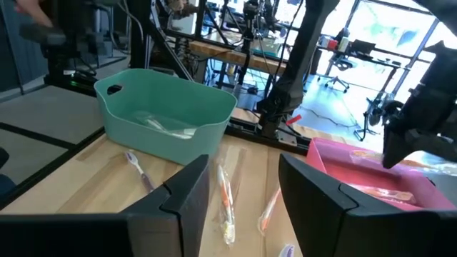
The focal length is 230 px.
side shift to align with the toothbrush located at (131, 156) (inches; use signs: + is right): -7.9
the toothbrush located at (131, 156) forward distance from tips along the approach axis (inches): 12.2
